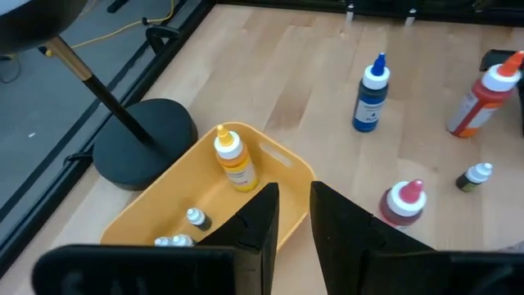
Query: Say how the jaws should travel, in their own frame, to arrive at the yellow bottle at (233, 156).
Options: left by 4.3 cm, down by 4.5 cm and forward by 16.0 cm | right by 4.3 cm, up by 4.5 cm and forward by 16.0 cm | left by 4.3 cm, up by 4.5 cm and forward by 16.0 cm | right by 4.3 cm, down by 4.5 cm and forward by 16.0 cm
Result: left by 4.3 cm, down by 4.5 cm and forward by 16.0 cm
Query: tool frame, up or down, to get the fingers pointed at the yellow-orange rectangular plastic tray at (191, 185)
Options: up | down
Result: down
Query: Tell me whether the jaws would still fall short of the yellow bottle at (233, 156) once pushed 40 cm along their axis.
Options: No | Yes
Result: No
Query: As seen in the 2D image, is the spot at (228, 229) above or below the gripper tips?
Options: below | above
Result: below
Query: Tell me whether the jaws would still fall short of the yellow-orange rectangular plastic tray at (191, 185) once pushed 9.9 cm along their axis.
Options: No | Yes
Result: Yes
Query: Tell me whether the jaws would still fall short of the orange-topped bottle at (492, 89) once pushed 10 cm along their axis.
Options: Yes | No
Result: Yes
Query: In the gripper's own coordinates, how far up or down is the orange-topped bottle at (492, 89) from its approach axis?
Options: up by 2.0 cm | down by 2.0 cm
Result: up by 2.0 cm
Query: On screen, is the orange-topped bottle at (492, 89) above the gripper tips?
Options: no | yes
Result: yes
